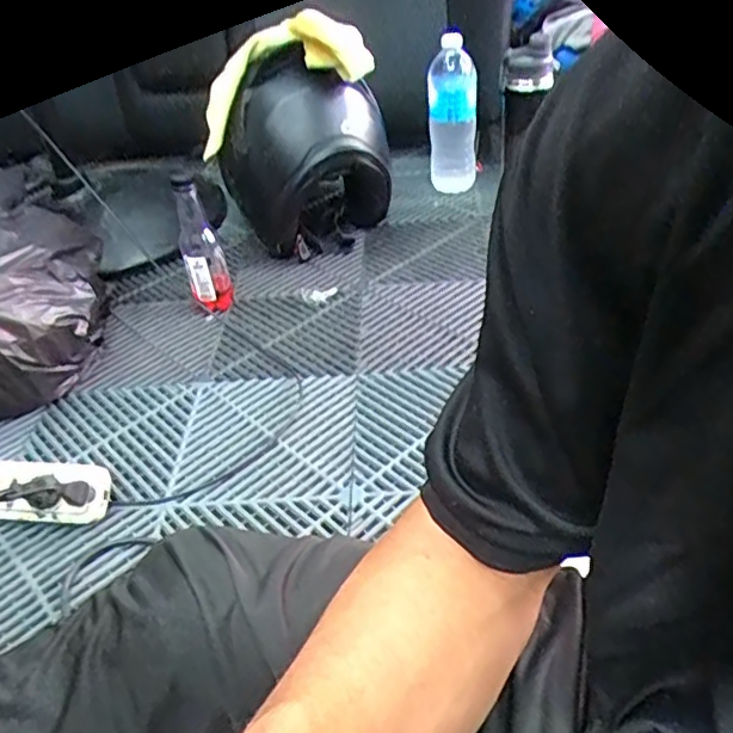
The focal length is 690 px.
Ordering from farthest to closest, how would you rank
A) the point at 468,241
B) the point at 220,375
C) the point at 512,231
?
the point at 468,241 > the point at 220,375 > the point at 512,231

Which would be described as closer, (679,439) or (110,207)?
(679,439)

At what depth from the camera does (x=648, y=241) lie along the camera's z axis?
24.4 centimetres

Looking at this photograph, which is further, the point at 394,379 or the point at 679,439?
the point at 394,379

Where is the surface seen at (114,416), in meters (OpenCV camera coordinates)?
(-0.304, 0.060, 0.835)

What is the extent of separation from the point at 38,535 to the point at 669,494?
640 millimetres

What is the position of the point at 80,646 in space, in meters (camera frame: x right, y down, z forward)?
(-0.191, 0.187, 0.463)

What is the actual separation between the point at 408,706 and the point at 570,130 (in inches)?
9.57

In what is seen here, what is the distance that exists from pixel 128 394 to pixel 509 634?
0.65 meters

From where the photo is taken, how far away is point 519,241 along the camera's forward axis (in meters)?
0.29

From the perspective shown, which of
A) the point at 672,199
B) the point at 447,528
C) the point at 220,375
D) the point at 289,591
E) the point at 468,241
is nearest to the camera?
the point at 672,199

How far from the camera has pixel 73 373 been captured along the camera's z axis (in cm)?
85.5

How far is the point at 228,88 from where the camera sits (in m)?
1.02

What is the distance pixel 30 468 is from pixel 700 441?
2.127 feet

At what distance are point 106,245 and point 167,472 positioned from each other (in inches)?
16.06

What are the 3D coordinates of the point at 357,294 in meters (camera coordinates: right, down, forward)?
(-0.013, -0.104, 0.996)

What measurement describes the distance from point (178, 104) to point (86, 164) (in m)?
0.45

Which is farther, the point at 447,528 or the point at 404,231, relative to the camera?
the point at 404,231

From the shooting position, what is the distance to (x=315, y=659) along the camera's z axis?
29.9cm

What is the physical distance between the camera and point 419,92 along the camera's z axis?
4.375ft

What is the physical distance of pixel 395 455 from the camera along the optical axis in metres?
0.75

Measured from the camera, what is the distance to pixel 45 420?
0.83m

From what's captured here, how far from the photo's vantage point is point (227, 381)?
0.87m
